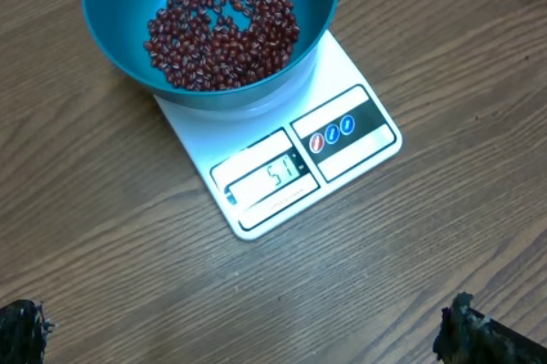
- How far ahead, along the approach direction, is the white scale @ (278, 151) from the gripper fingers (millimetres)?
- Looks like 230 mm.
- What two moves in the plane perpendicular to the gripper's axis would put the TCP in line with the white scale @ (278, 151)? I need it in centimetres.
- Shift 2.4 cm right and 5.2 cm down.
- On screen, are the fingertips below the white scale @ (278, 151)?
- Yes.
